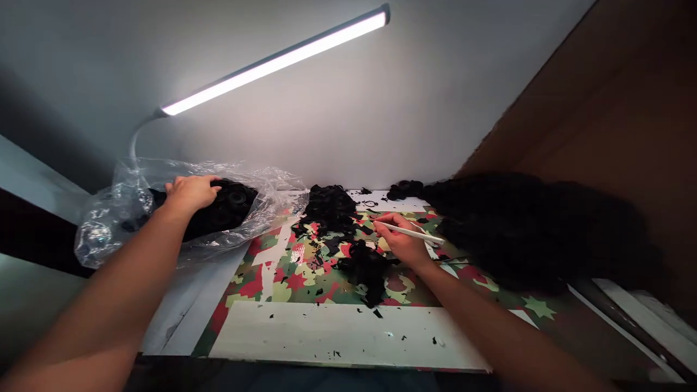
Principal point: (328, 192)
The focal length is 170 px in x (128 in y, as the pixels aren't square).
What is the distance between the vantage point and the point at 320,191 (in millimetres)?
528

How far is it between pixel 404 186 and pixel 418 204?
0.087 meters

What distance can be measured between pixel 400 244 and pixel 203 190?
0.377 metres

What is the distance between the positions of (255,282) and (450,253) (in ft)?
1.343

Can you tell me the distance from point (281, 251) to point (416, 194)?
460 millimetres

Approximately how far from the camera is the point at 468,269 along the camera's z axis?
0.341 meters

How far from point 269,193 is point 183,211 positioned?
0.683 feet

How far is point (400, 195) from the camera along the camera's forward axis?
0.549m

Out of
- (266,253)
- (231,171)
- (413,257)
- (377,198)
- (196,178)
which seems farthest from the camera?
(377,198)

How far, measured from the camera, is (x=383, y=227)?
12.64 inches

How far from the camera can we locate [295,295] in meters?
0.303

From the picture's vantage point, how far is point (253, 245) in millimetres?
397

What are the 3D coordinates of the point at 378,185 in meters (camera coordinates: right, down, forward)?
(0.177, -0.033, 0.599)

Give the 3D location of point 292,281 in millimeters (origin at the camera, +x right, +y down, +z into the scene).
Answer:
(-68, 224, 323)

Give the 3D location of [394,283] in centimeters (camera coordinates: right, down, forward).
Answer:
(12.5, 22.6, 31.7)

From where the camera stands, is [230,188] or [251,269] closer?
[251,269]

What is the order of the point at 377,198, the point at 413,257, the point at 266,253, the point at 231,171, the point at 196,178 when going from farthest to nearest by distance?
1. the point at 377,198
2. the point at 231,171
3. the point at 266,253
4. the point at 196,178
5. the point at 413,257

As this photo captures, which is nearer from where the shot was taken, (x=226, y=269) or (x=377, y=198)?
(x=226, y=269)

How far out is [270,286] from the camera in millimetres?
315

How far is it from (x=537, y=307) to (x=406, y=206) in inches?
12.80

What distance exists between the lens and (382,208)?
1.682 feet

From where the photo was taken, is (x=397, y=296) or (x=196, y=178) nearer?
(x=397, y=296)

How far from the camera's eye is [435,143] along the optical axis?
0.603 meters
